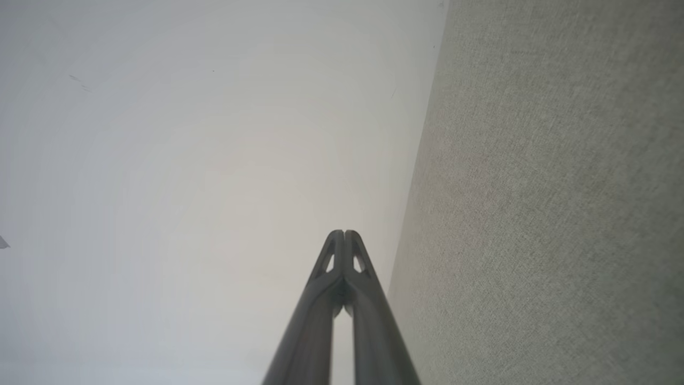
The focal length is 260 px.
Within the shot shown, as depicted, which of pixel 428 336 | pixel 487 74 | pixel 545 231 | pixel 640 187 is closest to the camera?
pixel 640 187

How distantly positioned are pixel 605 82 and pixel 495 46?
10.9cm

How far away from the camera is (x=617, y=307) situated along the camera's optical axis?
115mm

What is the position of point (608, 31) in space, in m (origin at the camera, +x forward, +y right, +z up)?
(0.115, 0.124, 0.076)

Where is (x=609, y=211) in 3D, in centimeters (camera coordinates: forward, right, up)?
(11.8, 12.4, -0.8)

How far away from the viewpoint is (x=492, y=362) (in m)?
0.204

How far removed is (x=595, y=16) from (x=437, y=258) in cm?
25.0

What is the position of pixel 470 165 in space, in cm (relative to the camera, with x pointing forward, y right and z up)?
(23.9, 11.6, 2.6)

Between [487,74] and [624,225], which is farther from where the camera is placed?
[487,74]

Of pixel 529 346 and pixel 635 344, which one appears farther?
pixel 529 346

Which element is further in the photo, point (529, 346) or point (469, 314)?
point (469, 314)

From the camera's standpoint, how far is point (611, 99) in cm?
11.6

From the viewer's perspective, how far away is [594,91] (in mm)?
124

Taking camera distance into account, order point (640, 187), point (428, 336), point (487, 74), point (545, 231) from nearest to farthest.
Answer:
point (640, 187) < point (545, 231) < point (487, 74) < point (428, 336)

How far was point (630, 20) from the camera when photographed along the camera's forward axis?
0.106 m

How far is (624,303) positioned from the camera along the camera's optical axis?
0.367ft

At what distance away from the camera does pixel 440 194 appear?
12.12 inches

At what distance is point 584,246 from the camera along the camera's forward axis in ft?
0.429

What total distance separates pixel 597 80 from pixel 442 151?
0.614 ft

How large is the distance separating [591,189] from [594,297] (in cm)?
5.3

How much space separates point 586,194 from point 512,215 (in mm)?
55

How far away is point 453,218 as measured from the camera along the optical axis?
0.272m

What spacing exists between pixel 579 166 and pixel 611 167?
1.6 cm
